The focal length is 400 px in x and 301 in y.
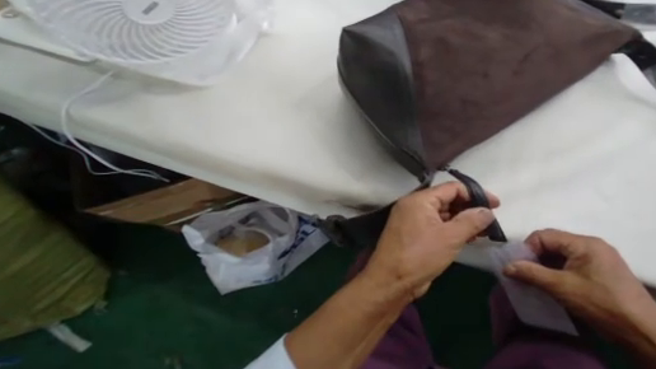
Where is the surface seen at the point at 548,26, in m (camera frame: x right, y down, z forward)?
(0.214, -0.201, 0.328)

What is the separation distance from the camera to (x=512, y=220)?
14.71 inches

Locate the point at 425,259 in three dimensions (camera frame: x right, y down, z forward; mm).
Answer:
(71, 68, 291)

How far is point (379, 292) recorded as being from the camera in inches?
11.54

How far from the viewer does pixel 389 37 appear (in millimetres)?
333

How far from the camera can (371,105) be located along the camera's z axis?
348mm

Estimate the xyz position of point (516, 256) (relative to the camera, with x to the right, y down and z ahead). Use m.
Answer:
(0.158, 0.079, 0.331)

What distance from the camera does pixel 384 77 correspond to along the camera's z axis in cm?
33.8

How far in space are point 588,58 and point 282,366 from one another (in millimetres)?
441

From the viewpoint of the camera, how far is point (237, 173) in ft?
1.55

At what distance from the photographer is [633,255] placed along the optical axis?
1.186 ft

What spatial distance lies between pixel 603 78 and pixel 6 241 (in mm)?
1154

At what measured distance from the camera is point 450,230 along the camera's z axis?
0.30 meters

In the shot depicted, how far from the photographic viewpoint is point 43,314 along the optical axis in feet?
3.90
